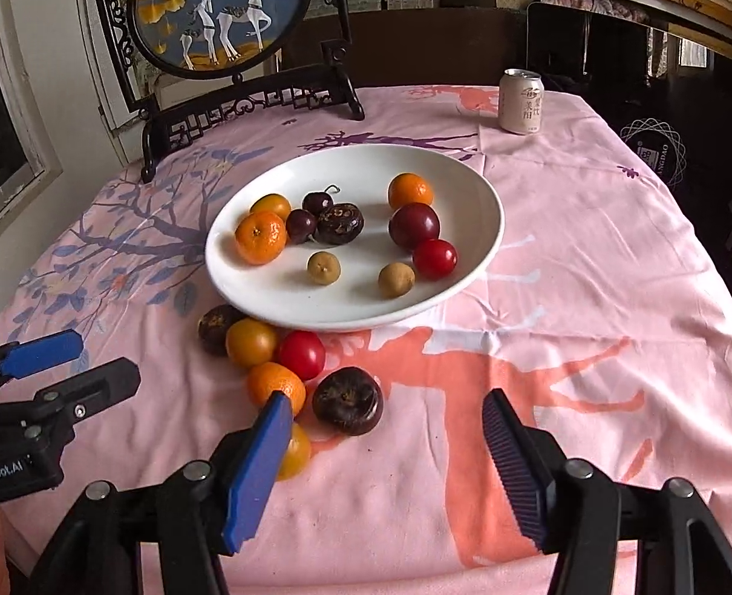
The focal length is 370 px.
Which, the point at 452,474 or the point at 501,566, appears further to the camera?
the point at 452,474

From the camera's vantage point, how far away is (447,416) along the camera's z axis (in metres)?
0.208

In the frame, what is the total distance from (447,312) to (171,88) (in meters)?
1.576

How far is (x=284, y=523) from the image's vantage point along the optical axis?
175 millimetres

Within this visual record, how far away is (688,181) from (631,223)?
1117 mm

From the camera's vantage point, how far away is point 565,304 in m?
0.247

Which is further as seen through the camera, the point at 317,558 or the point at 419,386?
the point at 419,386

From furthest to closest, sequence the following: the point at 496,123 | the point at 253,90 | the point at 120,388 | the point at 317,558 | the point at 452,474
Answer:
the point at 253,90, the point at 496,123, the point at 452,474, the point at 317,558, the point at 120,388

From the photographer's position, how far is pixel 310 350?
229mm

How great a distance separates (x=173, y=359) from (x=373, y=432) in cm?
16.9

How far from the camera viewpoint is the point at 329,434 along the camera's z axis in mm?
211

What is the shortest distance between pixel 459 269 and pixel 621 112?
2.468m

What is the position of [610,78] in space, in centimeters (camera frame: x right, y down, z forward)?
(169.9, -157.3, 187.0)

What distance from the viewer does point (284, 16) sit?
0.470 metres

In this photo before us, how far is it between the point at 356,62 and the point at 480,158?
3.163ft

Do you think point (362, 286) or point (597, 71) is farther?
point (597, 71)

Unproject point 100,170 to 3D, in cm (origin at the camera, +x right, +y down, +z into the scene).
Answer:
(-109.7, -51.5, 117.4)

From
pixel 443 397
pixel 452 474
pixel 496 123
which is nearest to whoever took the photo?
pixel 452 474

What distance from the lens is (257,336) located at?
0.232 metres

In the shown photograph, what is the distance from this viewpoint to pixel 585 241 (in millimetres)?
290

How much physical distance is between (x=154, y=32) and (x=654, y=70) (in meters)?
2.710

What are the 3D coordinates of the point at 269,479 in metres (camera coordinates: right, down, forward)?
(-0.027, 0.050, 0.092)

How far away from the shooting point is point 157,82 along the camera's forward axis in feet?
3.978
